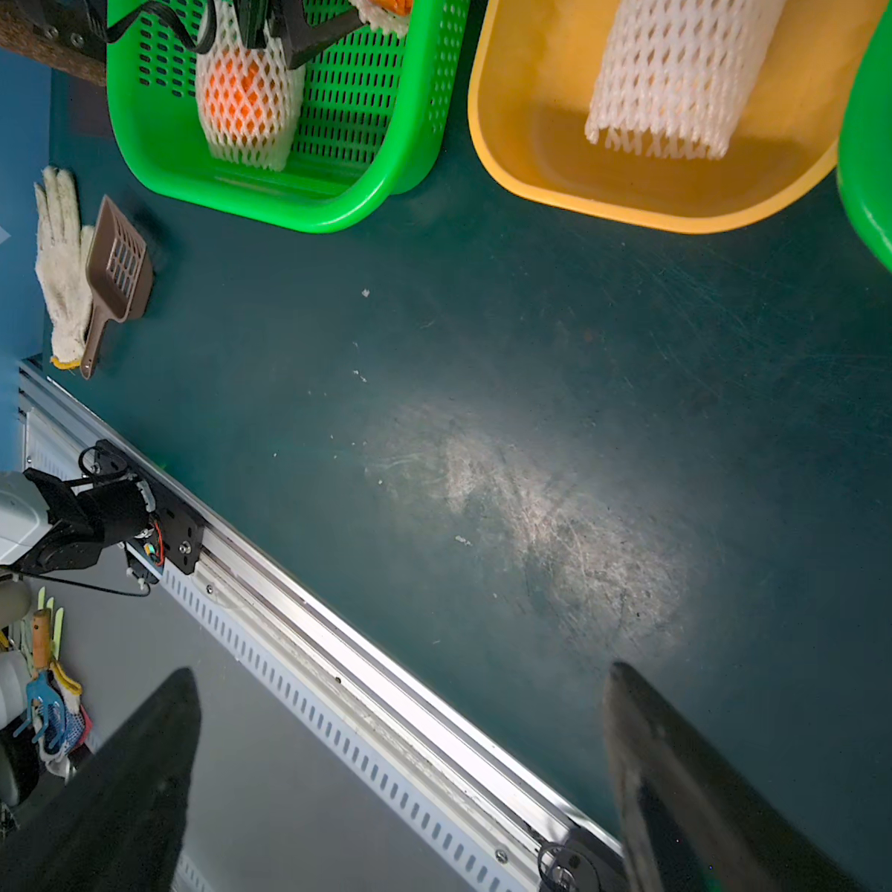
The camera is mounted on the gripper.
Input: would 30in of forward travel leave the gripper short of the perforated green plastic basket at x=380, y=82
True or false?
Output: false
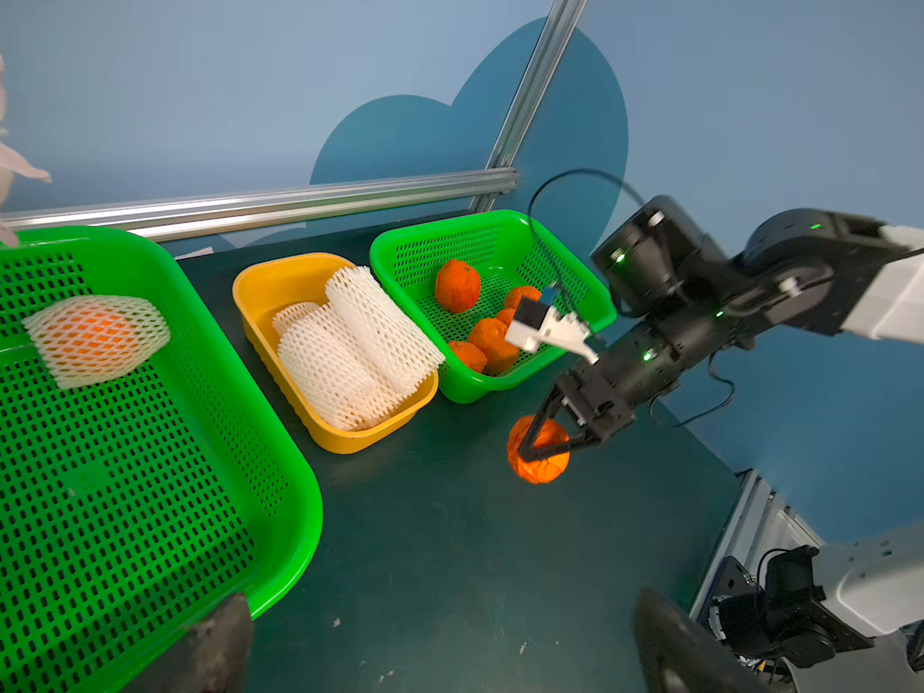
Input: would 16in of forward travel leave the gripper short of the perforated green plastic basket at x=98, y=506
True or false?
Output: false
